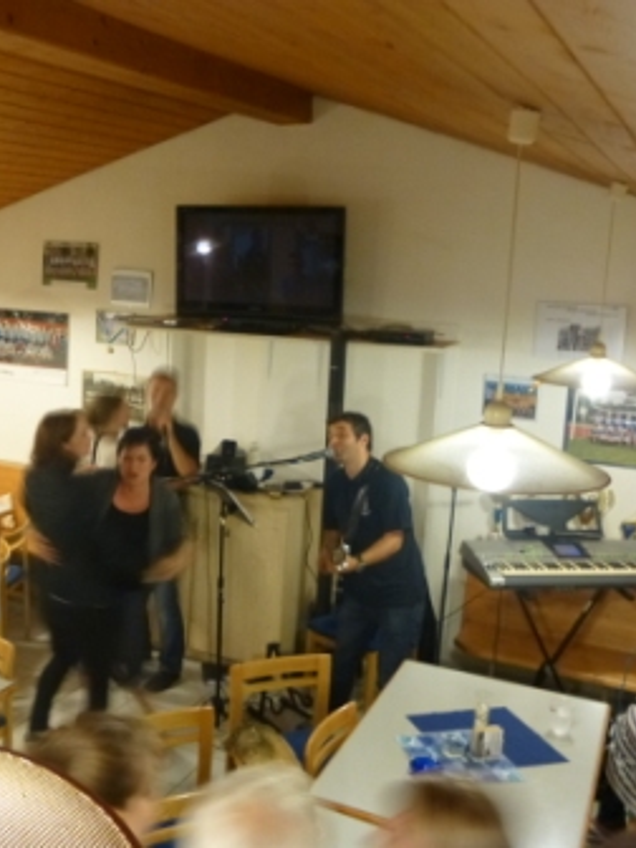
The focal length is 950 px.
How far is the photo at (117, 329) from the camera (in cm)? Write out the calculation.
Endpoints: (95, 333), (133, 333)
True span: about 24.9 cm
Span in pixels = 133 - 95 = 38 px
Distance from the camera = focal length * true span / span in pixels = 950 * 24.9 / 38 = 622.5 cm
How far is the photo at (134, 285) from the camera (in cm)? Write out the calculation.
Endpoints: (110, 287), (152, 287)
True span: about 27.2 cm
Span in pixels = 152 - 110 = 42 px
Distance from the camera = focal length * true span / span in pixels = 950 * 27.2 / 42 = 615.2 cm
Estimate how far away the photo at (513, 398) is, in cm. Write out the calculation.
Endpoints: (482, 398), (537, 398)
True span: about 29.8 cm
Span in pixels = 537 - 482 = 55 px
Distance from the camera = focal length * true span / span in pixels = 950 * 29.8 / 55 = 514.7 cm
